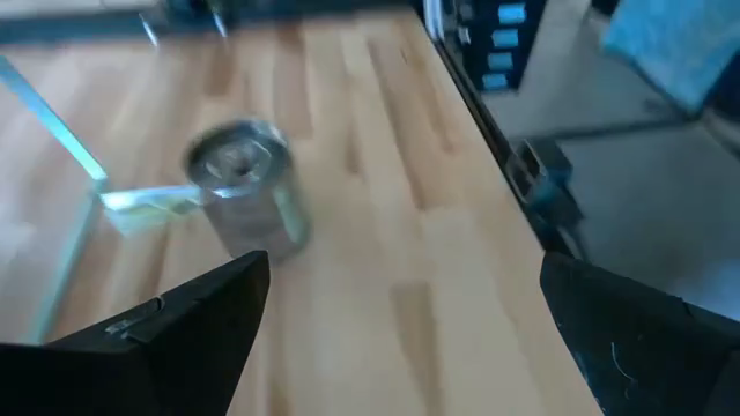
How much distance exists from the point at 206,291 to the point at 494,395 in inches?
9.10

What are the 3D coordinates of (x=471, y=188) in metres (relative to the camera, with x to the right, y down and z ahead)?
(0.096, -0.022, 0.364)

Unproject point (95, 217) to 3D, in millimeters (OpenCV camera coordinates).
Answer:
(-264, 6, 353)

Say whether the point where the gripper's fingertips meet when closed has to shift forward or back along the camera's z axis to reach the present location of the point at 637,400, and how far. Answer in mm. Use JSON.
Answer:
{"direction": "back", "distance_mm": 35}

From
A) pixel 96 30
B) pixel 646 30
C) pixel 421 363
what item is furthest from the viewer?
pixel 646 30

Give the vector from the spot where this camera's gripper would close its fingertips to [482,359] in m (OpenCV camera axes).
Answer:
(0.068, 0.086, 0.153)

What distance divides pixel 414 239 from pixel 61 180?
368 mm

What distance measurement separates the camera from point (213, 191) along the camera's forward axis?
0.249m

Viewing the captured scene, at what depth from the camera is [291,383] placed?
0.256 metres

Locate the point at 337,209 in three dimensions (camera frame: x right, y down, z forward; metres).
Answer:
(-0.033, -0.001, 0.353)

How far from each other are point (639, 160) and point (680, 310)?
6.342ft

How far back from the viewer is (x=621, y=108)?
1.868m

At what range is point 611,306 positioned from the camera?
0.080 meters

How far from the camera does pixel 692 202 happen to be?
4.818 feet

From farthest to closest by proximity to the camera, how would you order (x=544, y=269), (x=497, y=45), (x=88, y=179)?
(x=497, y=45), (x=88, y=179), (x=544, y=269)

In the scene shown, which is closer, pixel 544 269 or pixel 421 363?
pixel 544 269

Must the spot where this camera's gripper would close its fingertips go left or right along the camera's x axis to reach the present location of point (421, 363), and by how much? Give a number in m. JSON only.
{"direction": "right", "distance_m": 0.024}

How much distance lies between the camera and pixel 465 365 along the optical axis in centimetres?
26.1

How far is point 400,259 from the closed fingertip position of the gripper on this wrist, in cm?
20.9

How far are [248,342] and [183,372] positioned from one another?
26 mm

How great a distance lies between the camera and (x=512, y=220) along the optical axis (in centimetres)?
33.9

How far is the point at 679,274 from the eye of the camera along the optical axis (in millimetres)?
1269

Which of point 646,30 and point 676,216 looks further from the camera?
point 646,30

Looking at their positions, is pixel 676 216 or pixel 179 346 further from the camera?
pixel 676 216

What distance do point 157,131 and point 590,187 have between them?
62.42 inches

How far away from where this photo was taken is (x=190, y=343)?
7.0 centimetres

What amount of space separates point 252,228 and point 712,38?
7.774 feet
